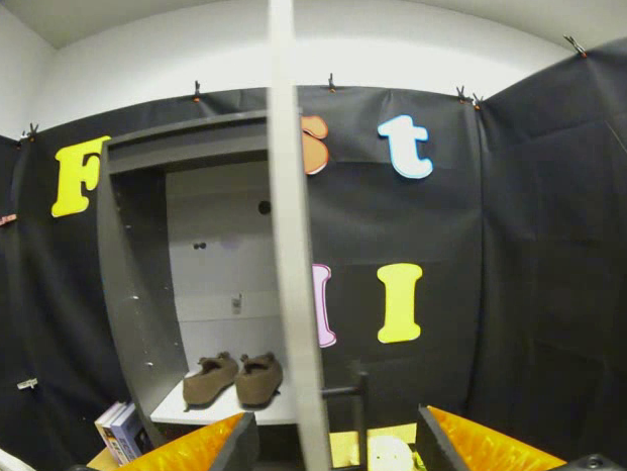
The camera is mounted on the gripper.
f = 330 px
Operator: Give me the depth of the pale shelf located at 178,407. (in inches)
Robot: around 22.0 inches
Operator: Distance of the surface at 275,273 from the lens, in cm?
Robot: around 81.3 centimeters
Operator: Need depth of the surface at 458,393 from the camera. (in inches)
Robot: around 45.2 inches
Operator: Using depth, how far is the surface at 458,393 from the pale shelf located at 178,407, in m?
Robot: around 1.139 meters
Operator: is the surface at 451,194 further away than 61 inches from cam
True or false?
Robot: false
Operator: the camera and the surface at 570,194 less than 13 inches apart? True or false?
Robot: false
